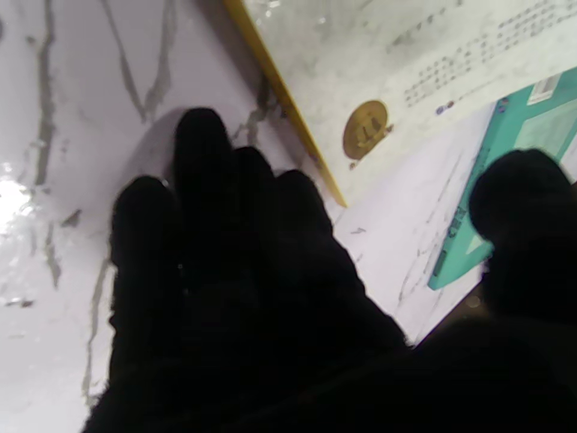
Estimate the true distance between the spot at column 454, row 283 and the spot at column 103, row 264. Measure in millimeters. 327 millimeters
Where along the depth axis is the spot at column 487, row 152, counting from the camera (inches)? 9 inches
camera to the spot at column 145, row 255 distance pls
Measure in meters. 0.08 meters
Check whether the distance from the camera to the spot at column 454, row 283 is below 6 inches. no
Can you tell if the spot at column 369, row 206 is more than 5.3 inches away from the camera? yes
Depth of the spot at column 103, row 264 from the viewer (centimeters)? 10 centimeters
